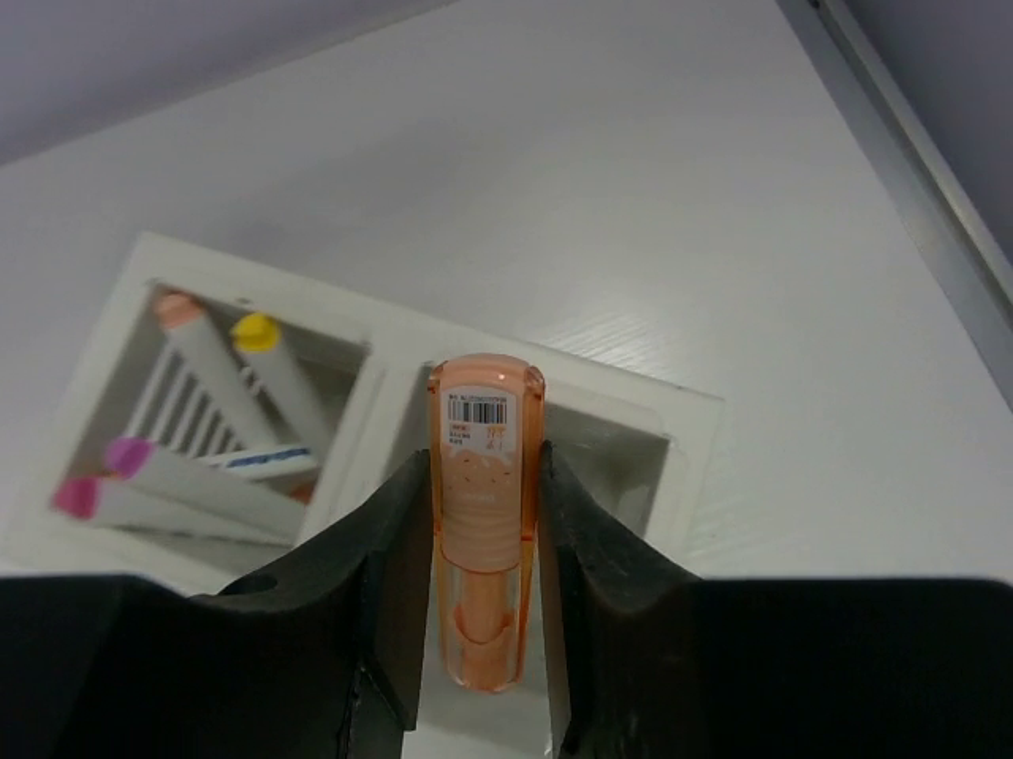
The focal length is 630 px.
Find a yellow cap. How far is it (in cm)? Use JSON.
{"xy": [255, 332], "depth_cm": 18.1}
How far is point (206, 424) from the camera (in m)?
0.224
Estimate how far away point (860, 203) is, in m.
0.326
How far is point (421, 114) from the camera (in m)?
0.353
